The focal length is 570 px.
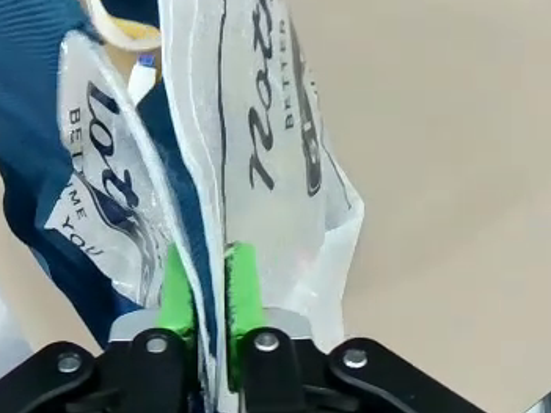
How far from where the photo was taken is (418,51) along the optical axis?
395 mm

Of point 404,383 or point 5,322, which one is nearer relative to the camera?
point 404,383

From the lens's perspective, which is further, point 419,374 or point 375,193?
point 375,193

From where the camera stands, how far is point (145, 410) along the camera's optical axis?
0.09 m

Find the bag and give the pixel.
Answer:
(256, 107)

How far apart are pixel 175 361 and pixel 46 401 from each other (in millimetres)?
25

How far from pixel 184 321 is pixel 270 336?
0.063 ft

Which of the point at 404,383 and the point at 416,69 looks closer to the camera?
the point at 404,383

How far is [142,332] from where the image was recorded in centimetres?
11.3

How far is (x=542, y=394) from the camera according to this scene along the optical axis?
0.44m

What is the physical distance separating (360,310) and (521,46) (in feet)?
0.78

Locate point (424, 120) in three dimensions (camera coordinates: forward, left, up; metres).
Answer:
(0.400, -0.109, 0.061)

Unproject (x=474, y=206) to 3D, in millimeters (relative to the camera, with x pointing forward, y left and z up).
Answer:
(412, -150, -2)

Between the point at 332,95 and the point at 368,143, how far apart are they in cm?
4.3

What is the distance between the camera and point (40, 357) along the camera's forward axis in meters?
0.10

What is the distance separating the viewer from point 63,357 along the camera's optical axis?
10.3cm

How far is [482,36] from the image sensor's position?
1.314 ft

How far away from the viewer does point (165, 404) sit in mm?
93
